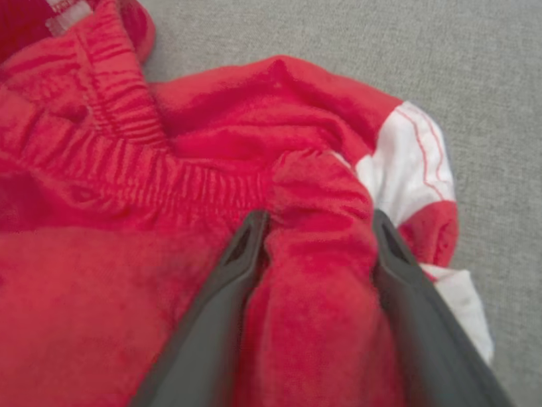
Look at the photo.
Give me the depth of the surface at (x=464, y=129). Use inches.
3.7 inches.

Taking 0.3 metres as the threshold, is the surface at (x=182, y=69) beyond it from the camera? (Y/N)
N.

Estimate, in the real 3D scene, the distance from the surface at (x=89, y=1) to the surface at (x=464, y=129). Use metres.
0.165 metres.

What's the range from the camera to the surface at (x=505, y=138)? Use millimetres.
89 millimetres.

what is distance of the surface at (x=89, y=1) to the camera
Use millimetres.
151 millimetres.

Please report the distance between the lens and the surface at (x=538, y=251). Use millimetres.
74 millimetres.

